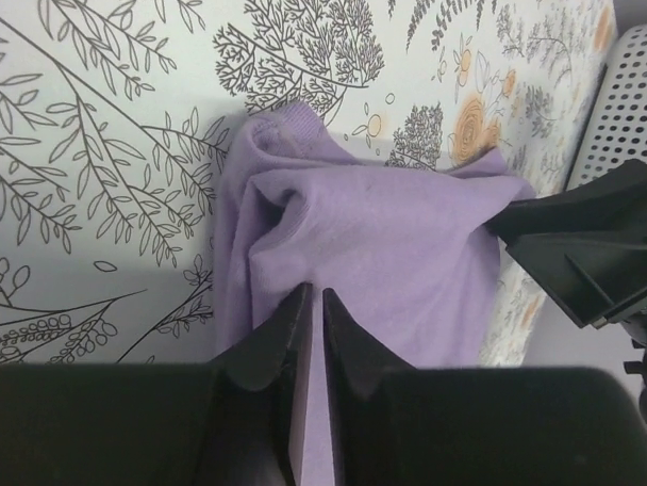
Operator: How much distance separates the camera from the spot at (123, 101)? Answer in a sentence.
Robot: From the viewpoint of this photo, the spot at (123, 101) is 9.2 cm away.
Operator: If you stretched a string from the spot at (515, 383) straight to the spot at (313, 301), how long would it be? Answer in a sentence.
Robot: The vector from the spot at (515, 383) to the spot at (313, 301) has a length of 12.0 cm.
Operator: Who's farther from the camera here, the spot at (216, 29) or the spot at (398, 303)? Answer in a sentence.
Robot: Between the spot at (398, 303) and the spot at (216, 29), the one that lies farther from the camera is the spot at (398, 303).
